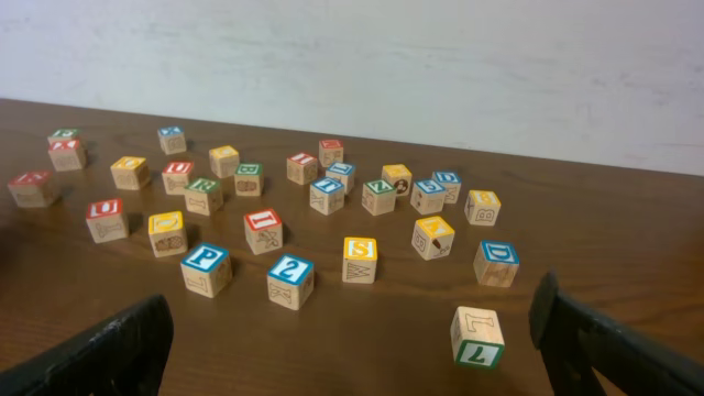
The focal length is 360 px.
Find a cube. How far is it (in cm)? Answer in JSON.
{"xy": [475, 329], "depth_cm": 25.9}
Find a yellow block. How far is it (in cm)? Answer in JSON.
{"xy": [167, 221], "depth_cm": 34.0}
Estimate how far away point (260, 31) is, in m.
0.553
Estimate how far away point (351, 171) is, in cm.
44.8
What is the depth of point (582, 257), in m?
0.383
